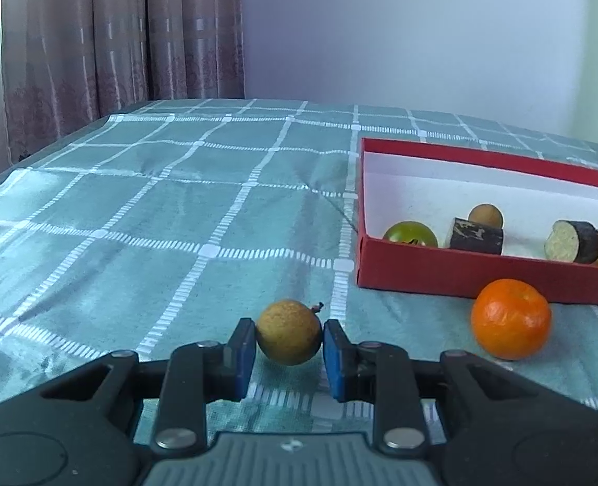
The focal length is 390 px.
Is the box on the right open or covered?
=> Open, with no lid on
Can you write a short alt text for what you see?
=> A robot gripper holds a small round brown fruit above a green checked cloth, near an orange citrus fruit and a red-sided box of produce.
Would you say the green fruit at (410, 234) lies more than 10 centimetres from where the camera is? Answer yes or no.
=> Yes.
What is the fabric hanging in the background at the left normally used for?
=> It is a curtain, normally used to cover a window and block light or give privacy.
